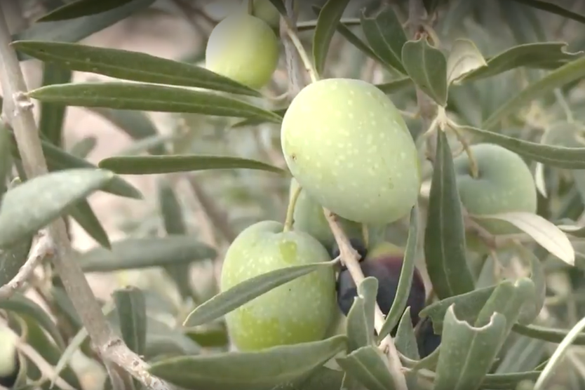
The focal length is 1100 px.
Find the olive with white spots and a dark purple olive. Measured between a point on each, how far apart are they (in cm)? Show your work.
Olive with white spots: at (352, 151), depth ≈ 19.0 cm
Dark purple olive: at (386, 280), depth ≈ 21.1 cm
Offset across the image ≈ 2.5 cm
Depth offset = 21.1 − 19.0 = 2.1 cm
Total distance = √(offset across the image² + depth offset²) = √(2.5² + 2.1²) = 3.3 cm
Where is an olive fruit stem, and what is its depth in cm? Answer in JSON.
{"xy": [301, 51], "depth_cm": 21.3}
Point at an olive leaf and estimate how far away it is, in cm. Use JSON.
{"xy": [150, 99], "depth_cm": 19.9}
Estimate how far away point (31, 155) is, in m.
0.206
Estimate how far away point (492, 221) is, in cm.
22.4
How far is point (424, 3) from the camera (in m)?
0.246
